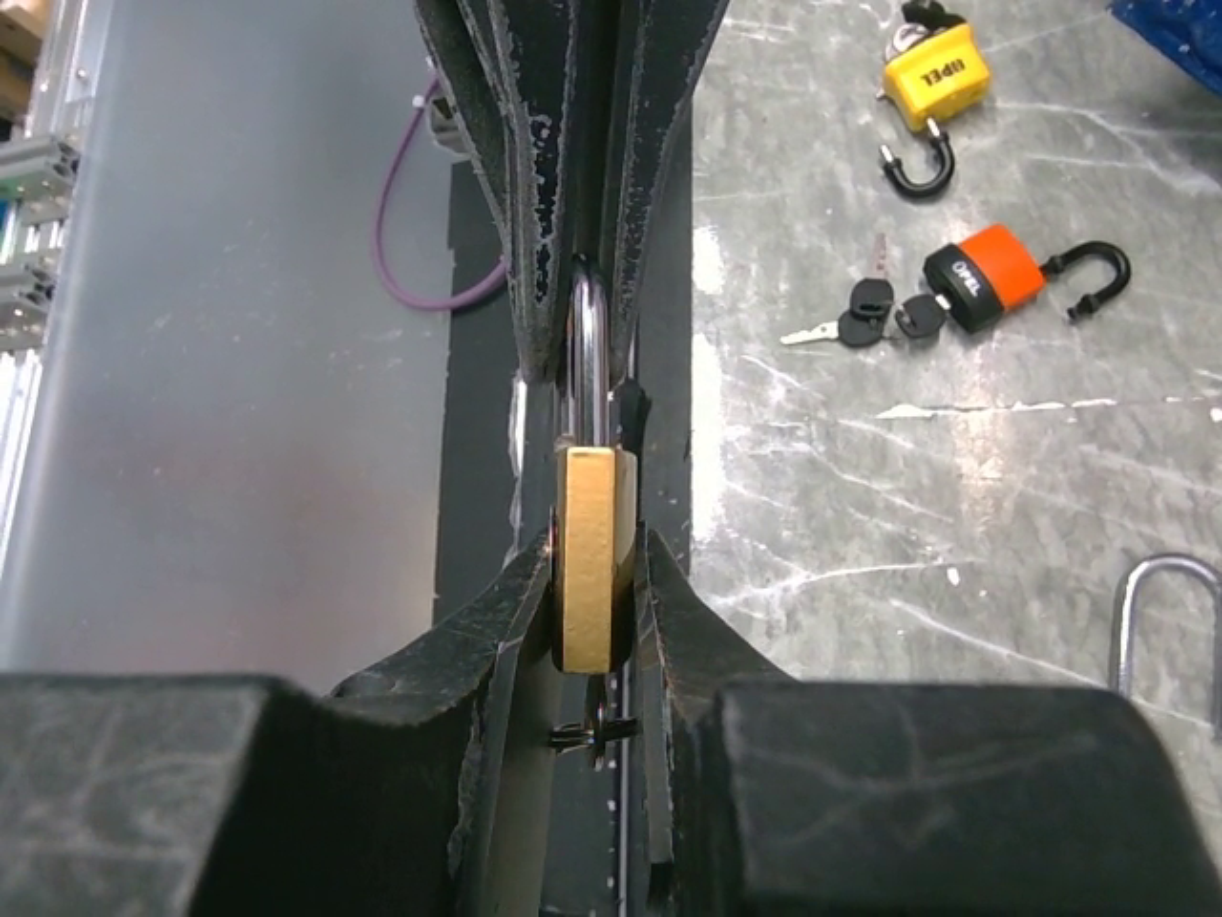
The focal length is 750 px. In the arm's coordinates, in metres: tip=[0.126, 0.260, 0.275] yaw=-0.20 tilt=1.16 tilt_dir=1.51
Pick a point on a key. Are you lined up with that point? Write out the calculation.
Key: pixel (923, 316)
Where the gripper would land if lowered vertically: (770, 615)
Error right in the picture ~ 0.088 m
Error up in the picture ~ 0.148 m
Picture right, in the arm's axes = (cos(yaw), sin(yaw)) = (cos(-0.20), sin(-0.20)) = (0.980, -0.199)
Picture up, in the arm's axes = (-sin(yaw), cos(yaw)) = (0.199, 0.980)
Move = error right * picture right + error up * picture up = 0.088 * (0.980, -0.199) + 0.148 * (0.199, 0.980) = (0.116, 0.128) m
New position = tip + move = (0.126, 0.260) + (0.116, 0.128) = (0.242, 0.388) m
Length of the move = sqrt(0.116**2 + 0.128**2) = 0.173 m
Lined up (within 0.02 m)? 0.173 >= 0.02, so no
